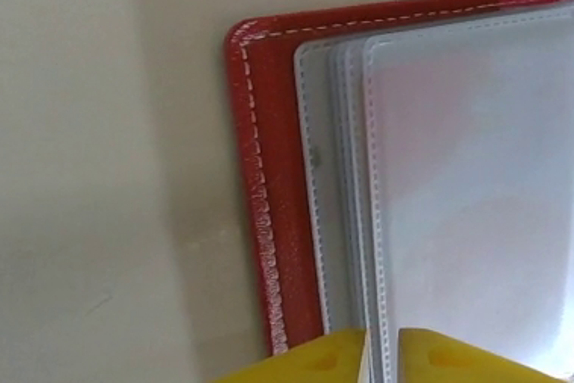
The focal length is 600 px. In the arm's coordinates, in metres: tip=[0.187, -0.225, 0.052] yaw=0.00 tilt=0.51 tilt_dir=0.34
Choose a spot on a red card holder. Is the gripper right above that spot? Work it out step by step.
Red card holder: pixel (264, 214)
Where the gripper would land: (314, 276)
Offset right in the picture ≈ -0.009 m
Offset up in the picture ≈ 0.015 m
Picture right, in the arm's axes = (cos(yaw), sin(yaw)) = (cos(0.00), sin(0.00)) = (1.000, 0.000)
Picture up, in the arm's axes = (-sin(yaw), cos(yaw)) = (0.000, 1.000)
Move = offset right × picture right + offset up × picture up = -0.009 × (1.000, 0.000) + 0.015 × (0.000, 1.000) = (-0.009, 0.015) m
New position = tip + move = (0.187, -0.225) + (-0.009, 0.015) = (0.178, -0.210) m
Distance to move = √((-0.009)² + 0.015²) = 0.017 m
Lined up (within 0.02 m)? 0.017 < 0.02, so yes
